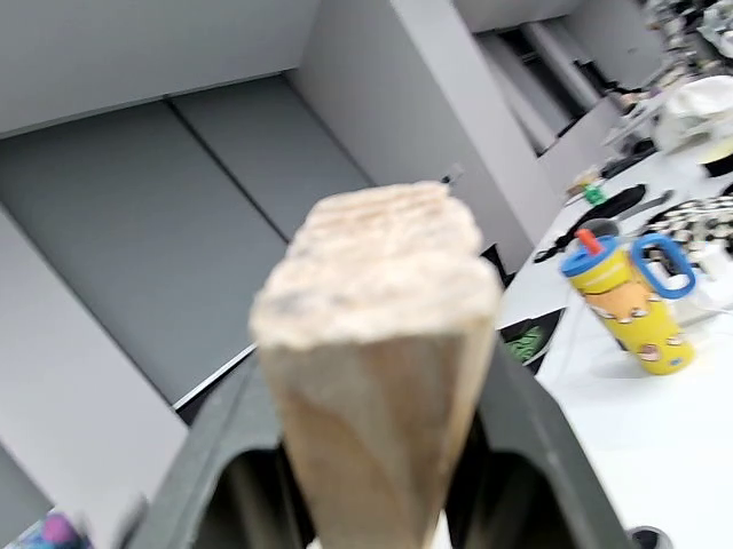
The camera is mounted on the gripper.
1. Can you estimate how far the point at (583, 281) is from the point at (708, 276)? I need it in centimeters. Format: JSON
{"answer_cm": 23.3}
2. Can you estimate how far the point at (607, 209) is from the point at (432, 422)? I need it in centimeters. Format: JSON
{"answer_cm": 138.4}
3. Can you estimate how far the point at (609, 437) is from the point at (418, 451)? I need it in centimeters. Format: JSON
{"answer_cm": 55.3}
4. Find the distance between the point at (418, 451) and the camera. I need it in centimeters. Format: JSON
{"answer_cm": 5.7}
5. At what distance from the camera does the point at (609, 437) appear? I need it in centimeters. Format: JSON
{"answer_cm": 47.6}
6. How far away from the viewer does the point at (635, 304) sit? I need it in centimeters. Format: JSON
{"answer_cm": 47.7}
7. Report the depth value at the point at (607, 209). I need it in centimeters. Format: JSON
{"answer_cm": 116.6}
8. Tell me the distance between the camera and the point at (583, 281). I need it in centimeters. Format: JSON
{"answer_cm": 49.5}
